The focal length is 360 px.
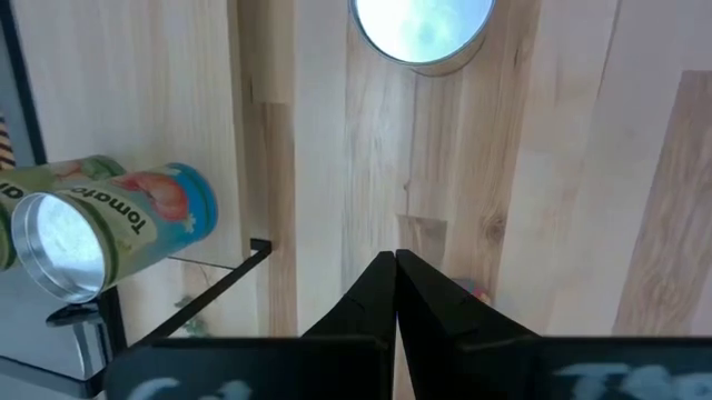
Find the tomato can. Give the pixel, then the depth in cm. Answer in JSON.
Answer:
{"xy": [106, 222], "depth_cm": 20.1}

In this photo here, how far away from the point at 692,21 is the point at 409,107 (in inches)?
6.87

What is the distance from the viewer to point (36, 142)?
31.5 centimetres

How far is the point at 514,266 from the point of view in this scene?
0.28 meters

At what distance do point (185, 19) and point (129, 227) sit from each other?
150 mm

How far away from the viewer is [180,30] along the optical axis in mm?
255

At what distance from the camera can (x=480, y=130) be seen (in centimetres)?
26.2

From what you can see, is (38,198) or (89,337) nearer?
(38,198)

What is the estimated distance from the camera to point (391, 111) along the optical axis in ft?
0.90

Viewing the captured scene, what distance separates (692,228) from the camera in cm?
24.1

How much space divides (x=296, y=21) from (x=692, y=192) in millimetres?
303

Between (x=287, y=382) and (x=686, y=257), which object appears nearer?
(x=287, y=382)

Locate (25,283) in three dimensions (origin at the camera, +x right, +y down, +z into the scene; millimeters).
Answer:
(-378, 91, 404)

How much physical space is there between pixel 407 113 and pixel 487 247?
121mm

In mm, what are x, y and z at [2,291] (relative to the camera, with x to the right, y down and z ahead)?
(-415, 102, 416)

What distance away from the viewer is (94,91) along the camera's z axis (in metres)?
0.29

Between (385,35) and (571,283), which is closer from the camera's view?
(385,35)

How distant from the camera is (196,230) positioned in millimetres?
267
